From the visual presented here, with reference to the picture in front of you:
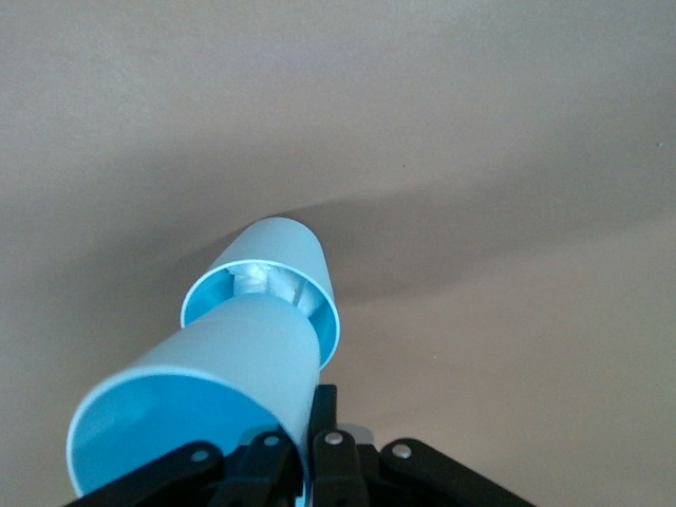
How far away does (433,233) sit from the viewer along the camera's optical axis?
26.4cm

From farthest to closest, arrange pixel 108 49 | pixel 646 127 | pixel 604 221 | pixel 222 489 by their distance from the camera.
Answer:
1. pixel 604 221
2. pixel 646 127
3. pixel 108 49
4. pixel 222 489

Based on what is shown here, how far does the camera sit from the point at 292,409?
0.120 metres

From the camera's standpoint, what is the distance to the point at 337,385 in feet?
1.032

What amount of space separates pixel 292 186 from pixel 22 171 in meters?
0.157

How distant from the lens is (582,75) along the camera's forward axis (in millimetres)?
223

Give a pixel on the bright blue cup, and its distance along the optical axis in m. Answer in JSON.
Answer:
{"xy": [201, 408], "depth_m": 0.178}

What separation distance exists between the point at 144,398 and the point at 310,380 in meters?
0.066

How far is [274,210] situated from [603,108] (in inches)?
7.91

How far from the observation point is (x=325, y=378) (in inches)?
12.23

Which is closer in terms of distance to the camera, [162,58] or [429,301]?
[162,58]

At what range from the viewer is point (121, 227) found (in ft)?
0.836

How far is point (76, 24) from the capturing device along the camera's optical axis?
209mm

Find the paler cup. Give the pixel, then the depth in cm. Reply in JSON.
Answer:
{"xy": [277, 275], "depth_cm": 20.1}

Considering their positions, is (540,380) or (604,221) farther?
(540,380)

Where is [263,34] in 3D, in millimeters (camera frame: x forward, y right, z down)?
(214, -41, -116)

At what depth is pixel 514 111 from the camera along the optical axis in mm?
231

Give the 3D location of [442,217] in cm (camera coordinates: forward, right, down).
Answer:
(25.9, 6.4, -2.4)

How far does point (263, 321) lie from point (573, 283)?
0.229 meters
